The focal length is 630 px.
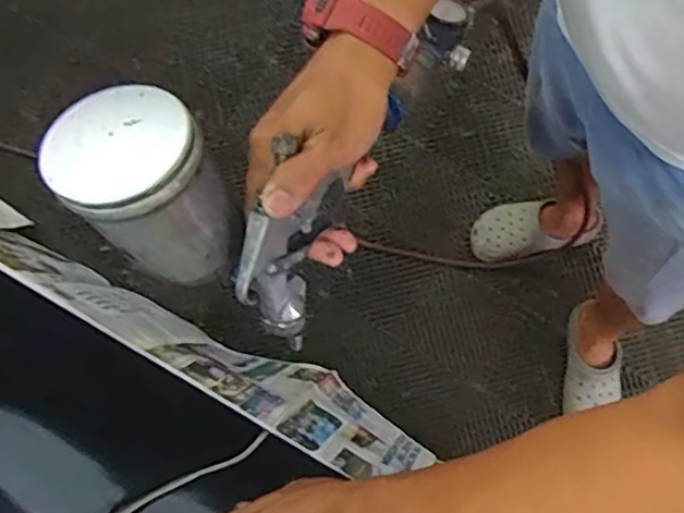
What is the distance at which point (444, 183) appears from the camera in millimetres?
1439

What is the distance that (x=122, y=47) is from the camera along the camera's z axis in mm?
1795

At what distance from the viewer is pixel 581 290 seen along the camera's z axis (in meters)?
1.328

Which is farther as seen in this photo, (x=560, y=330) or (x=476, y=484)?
(x=560, y=330)

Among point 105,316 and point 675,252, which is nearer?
point 675,252

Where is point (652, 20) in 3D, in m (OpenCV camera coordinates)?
(0.177, -0.135, 0.343)

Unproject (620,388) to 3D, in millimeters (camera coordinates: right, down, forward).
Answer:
(593, 281, 1267)

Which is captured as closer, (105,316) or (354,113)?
(354,113)

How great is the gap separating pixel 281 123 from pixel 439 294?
3.394ft

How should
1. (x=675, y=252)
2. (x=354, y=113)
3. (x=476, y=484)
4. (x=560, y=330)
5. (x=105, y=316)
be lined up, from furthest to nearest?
(x=560, y=330)
(x=105, y=316)
(x=675, y=252)
(x=354, y=113)
(x=476, y=484)

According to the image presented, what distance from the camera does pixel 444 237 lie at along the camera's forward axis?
1426 mm

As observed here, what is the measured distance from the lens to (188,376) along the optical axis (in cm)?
109.9

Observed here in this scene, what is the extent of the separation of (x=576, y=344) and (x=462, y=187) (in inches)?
17.68

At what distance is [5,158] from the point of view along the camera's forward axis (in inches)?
66.01

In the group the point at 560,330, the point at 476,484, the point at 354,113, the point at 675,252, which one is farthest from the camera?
the point at 560,330

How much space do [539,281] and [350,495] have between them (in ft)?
3.441

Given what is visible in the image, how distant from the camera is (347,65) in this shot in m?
0.406

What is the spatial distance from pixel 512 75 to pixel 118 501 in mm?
1234

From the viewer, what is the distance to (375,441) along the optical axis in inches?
44.79

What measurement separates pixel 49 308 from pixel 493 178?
0.917 metres

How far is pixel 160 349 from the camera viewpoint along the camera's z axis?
3.774 feet

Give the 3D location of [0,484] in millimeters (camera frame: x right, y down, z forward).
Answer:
(-239, 163, 492)

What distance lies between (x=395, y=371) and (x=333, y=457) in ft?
1.266
